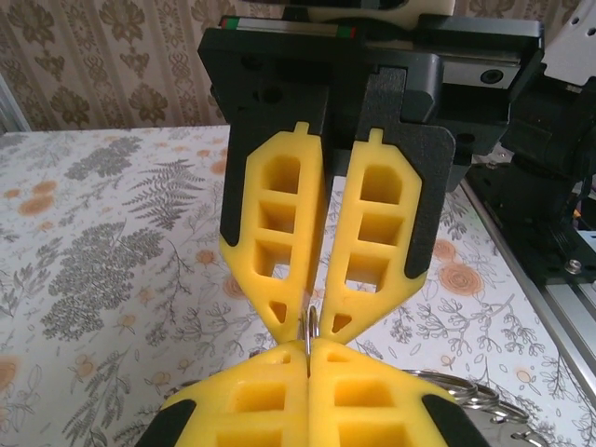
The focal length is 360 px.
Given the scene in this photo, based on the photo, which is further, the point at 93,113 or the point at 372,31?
the point at 93,113

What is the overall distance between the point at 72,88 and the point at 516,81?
0.722m

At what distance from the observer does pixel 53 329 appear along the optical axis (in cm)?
30.9

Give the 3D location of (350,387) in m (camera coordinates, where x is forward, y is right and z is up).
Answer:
(0.072, 0.010, -0.033)

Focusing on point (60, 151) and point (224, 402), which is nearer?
point (224, 402)

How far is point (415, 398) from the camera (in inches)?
2.47

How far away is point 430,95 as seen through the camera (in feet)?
0.314

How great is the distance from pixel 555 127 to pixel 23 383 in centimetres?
47.2

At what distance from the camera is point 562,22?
557mm

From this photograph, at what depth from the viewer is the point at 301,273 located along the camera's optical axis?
0.329 feet

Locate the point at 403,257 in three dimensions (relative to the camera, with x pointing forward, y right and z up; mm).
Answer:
(96, 27, -9)

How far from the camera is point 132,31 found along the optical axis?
22.31 inches

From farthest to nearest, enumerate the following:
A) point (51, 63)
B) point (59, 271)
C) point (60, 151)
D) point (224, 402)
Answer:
point (51, 63), point (60, 151), point (59, 271), point (224, 402)

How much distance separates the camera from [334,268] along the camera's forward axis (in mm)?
98

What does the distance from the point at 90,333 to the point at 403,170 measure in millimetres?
311

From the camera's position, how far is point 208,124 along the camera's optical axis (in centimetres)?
66.8

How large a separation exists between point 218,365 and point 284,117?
0.233 meters
